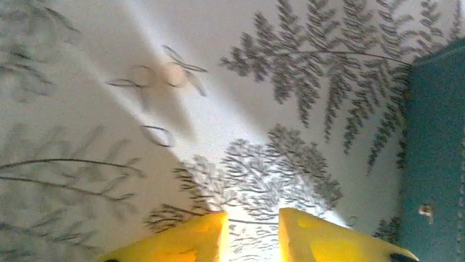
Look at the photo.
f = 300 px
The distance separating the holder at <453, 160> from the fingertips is 2.8 in.
